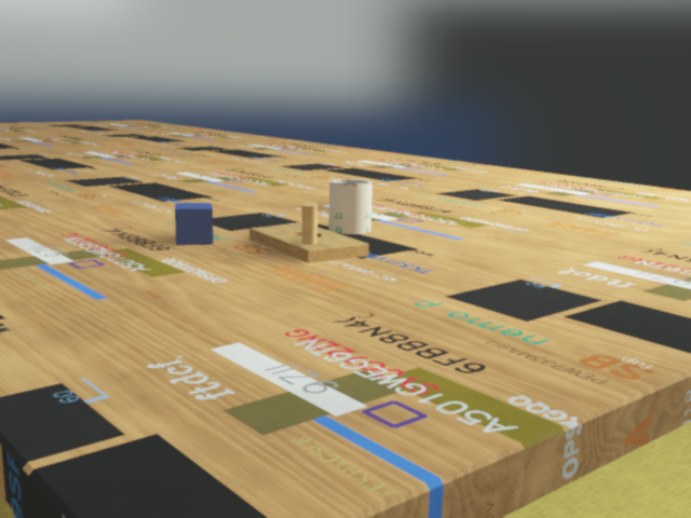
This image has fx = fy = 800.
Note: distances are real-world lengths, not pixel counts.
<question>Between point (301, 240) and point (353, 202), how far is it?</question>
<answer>About 102 mm</answer>
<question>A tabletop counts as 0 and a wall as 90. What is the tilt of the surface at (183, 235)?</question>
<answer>About 90°</answer>
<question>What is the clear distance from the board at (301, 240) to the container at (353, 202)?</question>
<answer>About 26 mm</answer>
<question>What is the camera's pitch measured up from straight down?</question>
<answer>About 77°</answer>
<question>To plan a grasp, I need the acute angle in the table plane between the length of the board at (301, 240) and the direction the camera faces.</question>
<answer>About 33°</answer>
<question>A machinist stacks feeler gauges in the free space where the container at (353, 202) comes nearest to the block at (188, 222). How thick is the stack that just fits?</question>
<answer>About 110 mm</answer>
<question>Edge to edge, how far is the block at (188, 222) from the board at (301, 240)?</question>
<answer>About 32 mm</answer>
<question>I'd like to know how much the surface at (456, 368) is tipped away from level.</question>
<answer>About 0°</answer>
